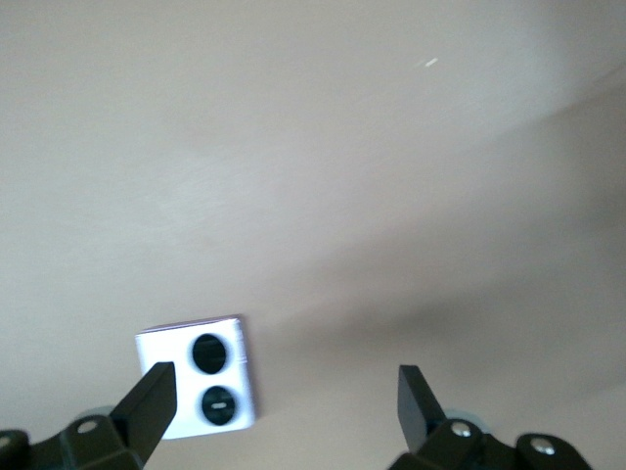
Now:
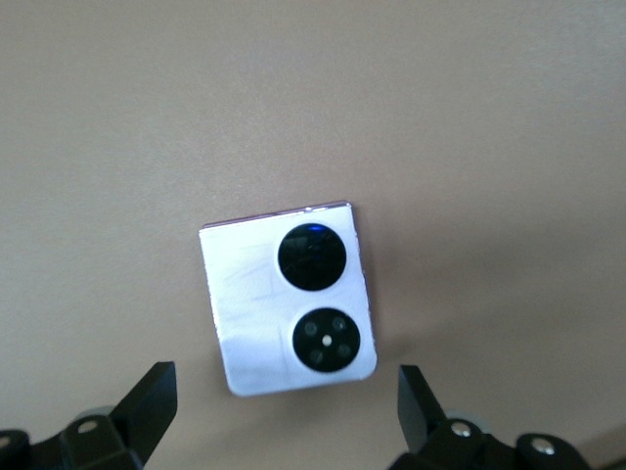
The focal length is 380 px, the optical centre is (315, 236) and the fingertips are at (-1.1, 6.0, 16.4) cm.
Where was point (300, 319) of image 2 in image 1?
[204, 392]
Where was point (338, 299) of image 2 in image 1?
[227, 381]
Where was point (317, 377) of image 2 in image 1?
[215, 428]
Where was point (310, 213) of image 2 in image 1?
[212, 325]
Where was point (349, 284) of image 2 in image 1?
[235, 371]
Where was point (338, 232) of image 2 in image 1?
[229, 339]
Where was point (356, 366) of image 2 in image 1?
[240, 421]
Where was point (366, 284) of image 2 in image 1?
[248, 370]
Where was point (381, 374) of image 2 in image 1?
[261, 424]
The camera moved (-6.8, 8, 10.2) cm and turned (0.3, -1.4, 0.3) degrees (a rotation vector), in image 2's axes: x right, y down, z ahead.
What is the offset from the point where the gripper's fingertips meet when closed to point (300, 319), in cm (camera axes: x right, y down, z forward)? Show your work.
Same point in image 1: (204, 392)
Lens distortion: small
Corrected for the turn = (204, 392) rotated by (-0.3, 1.4, -0.3) degrees = (215, 394)
Disparity in x = 215 - 300 = -85 px
Pixels from centre = 215 - 315 = -100 px
Depth = (focal length * move right - pixels from centre * move ahead) / disparity = (380 * (-6.8) - (-100) * 10.2) / (-85) = (-2584 - (-1020)) / (-85) = -1564 / (-85) = 18.4 cm
Right of the camera = (x - centre x) * depth / focal length = (300 - 315) * 18.4 / 380 = -0.7 cm
Down from the camera = (y - centre y) * depth / focal length = (319 - 236) * 18.4 / 380 = 4.0 cm
From the fingertips = (right, down, depth) - fingertips = (-0.7, 4.0, 18.4) - (-1.1, 6.0, 16.4) = (0.4, -2.0, 2.0) cm
Between the fingers? no
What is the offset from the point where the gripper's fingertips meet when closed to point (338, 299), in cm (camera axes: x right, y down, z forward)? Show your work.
Same point in image 1: (227, 381)
Lens distortion: small
Corrected for the turn = (227, 381) rotated by (-0.3, 1.4, -0.3) degrees = (237, 383)
Disparity in x = 237 - 338 = -101 px
Pixels from centre = 237 - 315 = -78 px
Depth = (focal length * move right - pixels from centre * move ahead) / disparity = (380 * (-6.8) - (-78) * 10.2) / (-101) = (-2584 - (-795.6)) / (-101) = -1788.4 / (-101) = 17.7 cm
Right of the camera = (x - centre x) * depth / focal length = (338 - 315) * 17.7 / 380 = 1.1 cm
Down from the camera = (y - centre y) * depth / focal length = (299 - 236) * 17.7 / 380 = 2.9 cm
From the fingertips = (right, down, depth) - fingertips = (1.1, 2.9, 17.7) - (-1.1, 6.0, 16.4) = (2.2, -3.1, 1.3) cm
Between the fingers? no
